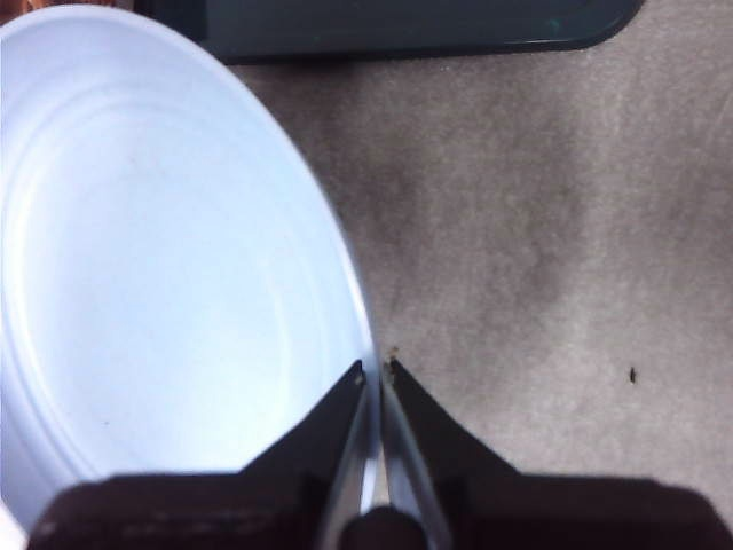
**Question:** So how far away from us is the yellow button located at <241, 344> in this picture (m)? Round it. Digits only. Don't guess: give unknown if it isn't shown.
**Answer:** unknown

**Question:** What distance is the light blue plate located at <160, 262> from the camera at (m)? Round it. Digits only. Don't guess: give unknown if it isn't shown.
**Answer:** 0.18

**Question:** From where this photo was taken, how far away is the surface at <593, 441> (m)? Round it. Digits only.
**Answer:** 0.20

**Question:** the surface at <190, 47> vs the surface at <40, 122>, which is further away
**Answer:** surface at <40, 122>

